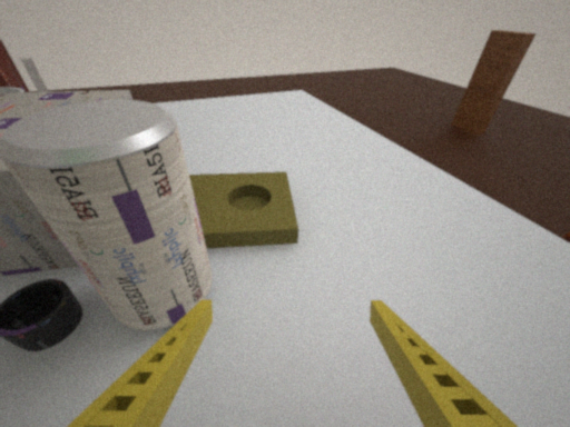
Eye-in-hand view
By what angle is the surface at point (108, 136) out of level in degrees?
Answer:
0°
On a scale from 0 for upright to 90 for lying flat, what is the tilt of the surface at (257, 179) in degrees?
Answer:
89°
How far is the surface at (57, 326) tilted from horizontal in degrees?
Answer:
87°
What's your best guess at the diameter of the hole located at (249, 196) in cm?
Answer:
4.2 centimetres
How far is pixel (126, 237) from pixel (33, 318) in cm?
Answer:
11.4 centimetres
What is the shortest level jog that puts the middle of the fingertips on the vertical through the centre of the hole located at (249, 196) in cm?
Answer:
15.0 centimetres
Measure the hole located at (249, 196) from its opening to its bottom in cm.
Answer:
1.4 centimetres
